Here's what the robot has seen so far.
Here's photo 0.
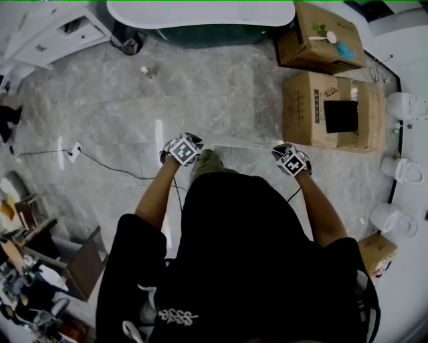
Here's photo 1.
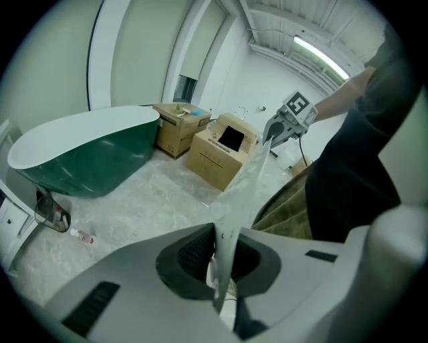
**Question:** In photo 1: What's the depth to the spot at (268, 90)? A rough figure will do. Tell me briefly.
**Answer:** 2.4 m from the camera.

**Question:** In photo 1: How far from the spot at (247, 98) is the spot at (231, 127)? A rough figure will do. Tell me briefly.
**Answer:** About 2.5 m apart.

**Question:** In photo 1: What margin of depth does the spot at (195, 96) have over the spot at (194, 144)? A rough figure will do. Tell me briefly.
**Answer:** Roughly 1.0 m farther from the camera.

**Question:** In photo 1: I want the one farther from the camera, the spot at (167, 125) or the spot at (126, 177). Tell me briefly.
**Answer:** Farther: the spot at (167, 125)

